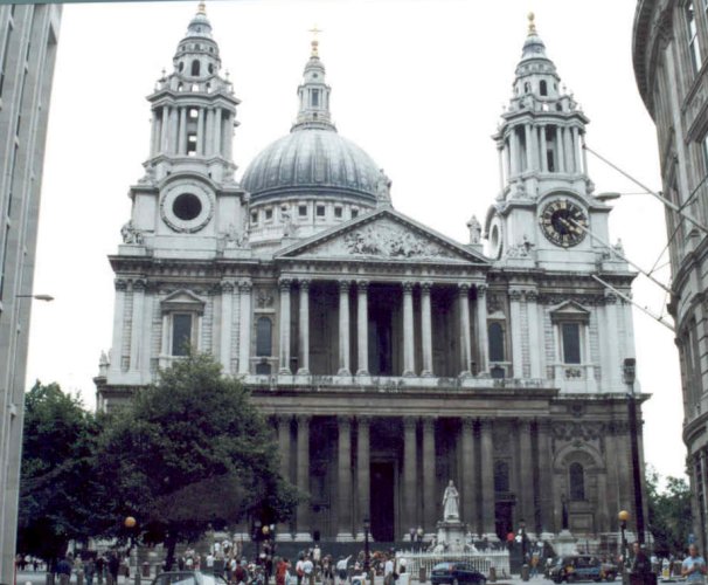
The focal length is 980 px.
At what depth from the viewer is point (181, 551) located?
55.7 m

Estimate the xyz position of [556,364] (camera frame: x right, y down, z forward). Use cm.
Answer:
(1358, 481, 6588)

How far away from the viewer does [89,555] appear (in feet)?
179

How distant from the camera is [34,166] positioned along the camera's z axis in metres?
37.8

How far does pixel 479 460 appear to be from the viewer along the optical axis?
60.6m

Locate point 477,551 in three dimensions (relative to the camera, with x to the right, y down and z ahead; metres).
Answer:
(6.24, 13.09, 49.75)

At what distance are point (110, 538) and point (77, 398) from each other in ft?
24.9

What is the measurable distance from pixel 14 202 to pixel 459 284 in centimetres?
3540

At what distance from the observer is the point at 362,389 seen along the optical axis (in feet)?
199

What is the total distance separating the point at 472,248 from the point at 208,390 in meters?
26.6

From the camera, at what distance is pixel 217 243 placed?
216ft

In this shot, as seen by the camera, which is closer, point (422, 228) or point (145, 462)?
point (145, 462)

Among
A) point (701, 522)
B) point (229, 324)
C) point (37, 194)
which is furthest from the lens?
point (229, 324)

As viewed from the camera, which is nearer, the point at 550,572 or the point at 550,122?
the point at 550,572

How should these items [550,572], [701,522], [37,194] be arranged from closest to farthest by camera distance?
[701,522], [37,194], [550,572]

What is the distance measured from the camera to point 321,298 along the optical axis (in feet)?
218

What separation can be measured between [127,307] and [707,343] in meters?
44.5

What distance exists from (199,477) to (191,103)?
3379 cm

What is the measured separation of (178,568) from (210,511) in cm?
618

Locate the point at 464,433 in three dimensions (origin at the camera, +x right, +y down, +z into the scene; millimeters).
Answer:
(6824, 8702, 60781)

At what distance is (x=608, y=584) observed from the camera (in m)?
41.3

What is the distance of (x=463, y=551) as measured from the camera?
49.2 metres

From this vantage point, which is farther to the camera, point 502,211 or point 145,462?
point 502,211
